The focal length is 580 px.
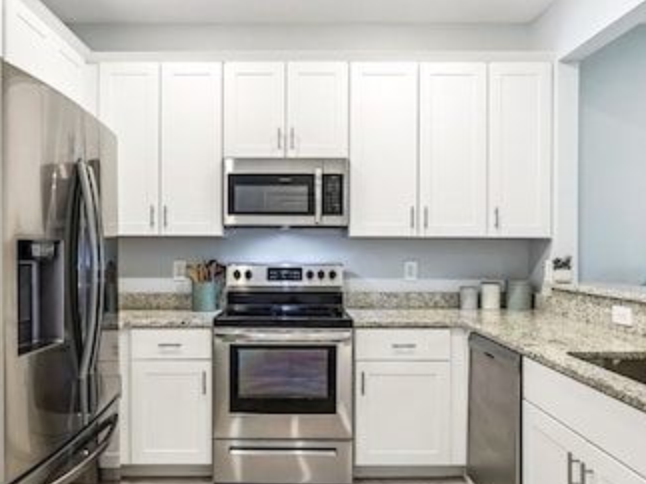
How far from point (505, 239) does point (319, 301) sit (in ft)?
4.12

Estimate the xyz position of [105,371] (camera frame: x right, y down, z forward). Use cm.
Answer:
(-81, 48, 210)

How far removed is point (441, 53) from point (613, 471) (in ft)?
8.20

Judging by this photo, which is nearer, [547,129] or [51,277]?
[51,277]

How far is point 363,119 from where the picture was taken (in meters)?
3.45

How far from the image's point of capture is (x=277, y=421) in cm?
307

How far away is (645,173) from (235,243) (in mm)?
2594

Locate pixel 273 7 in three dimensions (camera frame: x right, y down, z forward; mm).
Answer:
(-305, -1384, 3430)

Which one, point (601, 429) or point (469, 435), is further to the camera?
point (469, 435)

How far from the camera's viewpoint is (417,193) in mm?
3489

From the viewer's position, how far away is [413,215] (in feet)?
11.4

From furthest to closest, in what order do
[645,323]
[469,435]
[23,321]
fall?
[469,435] > [645,323] > [23,321]

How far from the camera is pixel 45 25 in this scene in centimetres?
273

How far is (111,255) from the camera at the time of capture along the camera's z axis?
222 centimetres

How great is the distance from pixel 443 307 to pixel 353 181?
3.40 feet

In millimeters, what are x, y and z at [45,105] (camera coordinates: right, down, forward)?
(-802, -393, 1623)

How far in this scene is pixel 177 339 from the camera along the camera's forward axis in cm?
310

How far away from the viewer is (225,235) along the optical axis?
358 centimetres

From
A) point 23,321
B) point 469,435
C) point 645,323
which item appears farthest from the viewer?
point 469,435

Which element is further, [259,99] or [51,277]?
[259,99]

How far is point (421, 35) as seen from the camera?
12.4 feet

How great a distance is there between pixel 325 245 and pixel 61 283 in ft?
7.17

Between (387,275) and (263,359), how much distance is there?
1.11 m
